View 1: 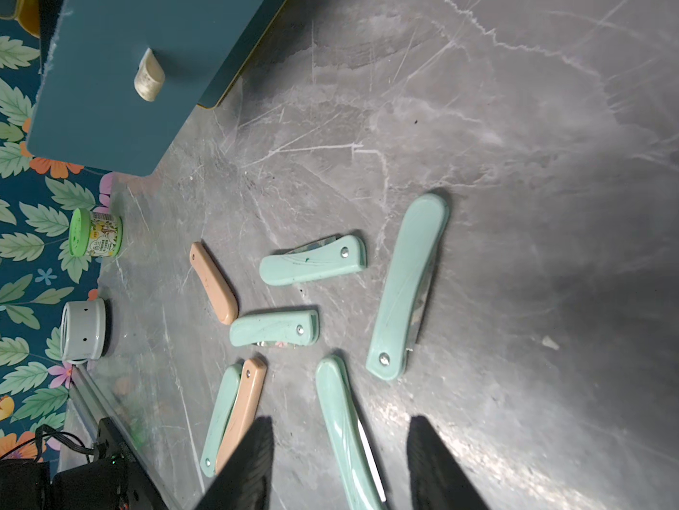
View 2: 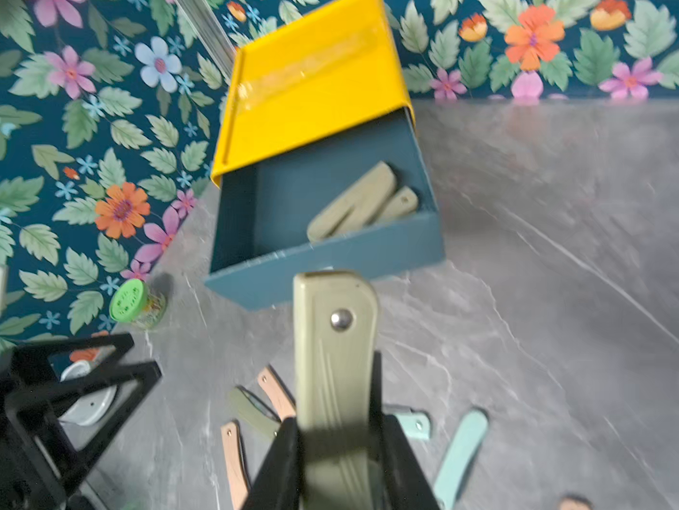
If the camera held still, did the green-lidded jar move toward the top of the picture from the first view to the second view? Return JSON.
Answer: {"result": "no"}
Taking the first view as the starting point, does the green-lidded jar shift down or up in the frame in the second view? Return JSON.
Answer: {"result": "down"}
